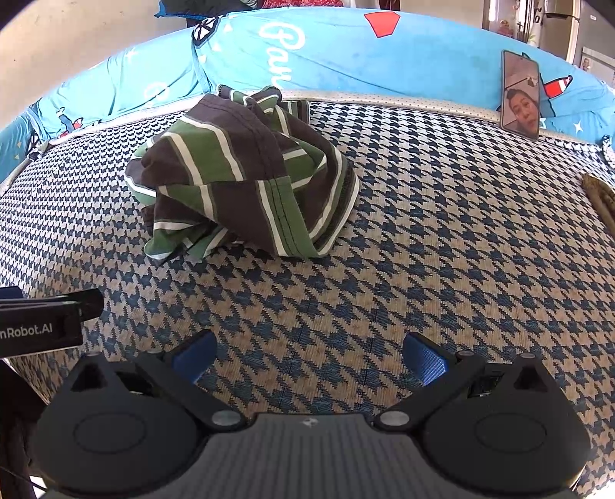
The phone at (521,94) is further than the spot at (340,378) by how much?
15.3cm

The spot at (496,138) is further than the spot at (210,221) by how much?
11.0cm

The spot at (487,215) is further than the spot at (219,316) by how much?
4.1cm

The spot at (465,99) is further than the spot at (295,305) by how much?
17.5cm

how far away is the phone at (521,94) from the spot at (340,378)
51.7cm

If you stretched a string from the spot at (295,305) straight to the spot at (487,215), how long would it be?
20.5cm

